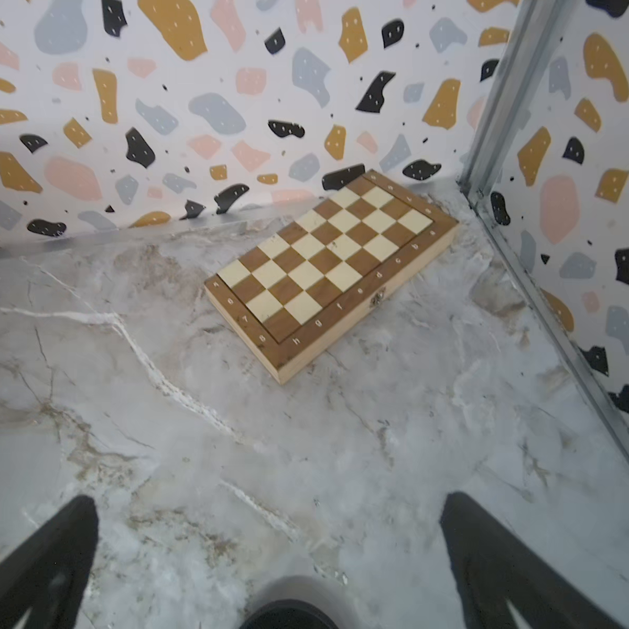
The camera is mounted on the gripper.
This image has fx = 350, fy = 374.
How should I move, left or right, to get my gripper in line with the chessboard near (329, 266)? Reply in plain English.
With respect to the fingers, the chessboard near (329, 266) is located on the right.
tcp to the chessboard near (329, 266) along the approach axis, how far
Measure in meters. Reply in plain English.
The forward offset of the chessboard near (329, 266) from the gripper's fingertips along the approach axis is 0.261 metres.
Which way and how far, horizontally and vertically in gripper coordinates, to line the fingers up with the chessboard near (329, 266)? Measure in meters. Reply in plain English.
The sideways and vertical offset from the gripper's axis to the chessboard near (329, 266) is 0.054 metres right and 0.027 metres down.
